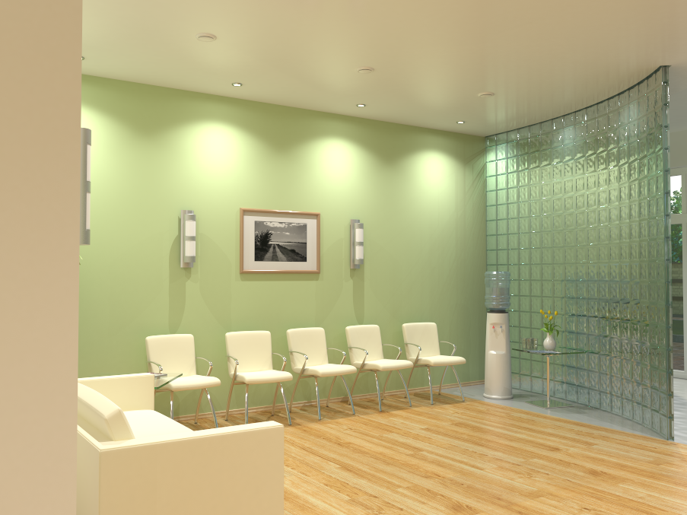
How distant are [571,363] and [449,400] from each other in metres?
1.48

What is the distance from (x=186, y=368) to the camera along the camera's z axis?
6578 mm

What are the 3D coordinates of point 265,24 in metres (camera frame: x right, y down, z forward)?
(-0.58, -1.75, 5.07)

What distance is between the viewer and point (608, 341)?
7.23 metres

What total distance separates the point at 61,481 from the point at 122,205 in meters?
4.53

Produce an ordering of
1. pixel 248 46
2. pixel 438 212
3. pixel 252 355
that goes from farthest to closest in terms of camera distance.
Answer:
1. pixel 438 212
2. pixel 252 355
3. pixel 248 46

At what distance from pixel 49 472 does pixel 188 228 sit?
180 inches

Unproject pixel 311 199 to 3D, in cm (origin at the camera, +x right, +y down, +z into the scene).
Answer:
(-36, -66, 767)

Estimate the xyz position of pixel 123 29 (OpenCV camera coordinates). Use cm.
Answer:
(-169, -175, 516)

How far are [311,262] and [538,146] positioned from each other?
10.6 feet

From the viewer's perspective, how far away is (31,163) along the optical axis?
2.27 meters

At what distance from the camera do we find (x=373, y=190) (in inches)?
321

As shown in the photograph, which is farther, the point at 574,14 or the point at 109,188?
the point at 109,188

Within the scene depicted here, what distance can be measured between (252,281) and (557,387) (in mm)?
3837

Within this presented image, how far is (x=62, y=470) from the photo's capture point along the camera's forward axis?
2307mm

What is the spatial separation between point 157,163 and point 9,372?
4716 millimetres

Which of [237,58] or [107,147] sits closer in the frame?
[237,58]

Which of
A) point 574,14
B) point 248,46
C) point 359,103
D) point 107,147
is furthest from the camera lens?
point 359,103

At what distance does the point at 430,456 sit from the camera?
216 inches

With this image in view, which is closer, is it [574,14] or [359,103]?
[574,14]

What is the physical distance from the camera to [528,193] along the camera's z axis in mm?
8533

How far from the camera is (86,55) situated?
5.76 m

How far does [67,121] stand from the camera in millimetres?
2340
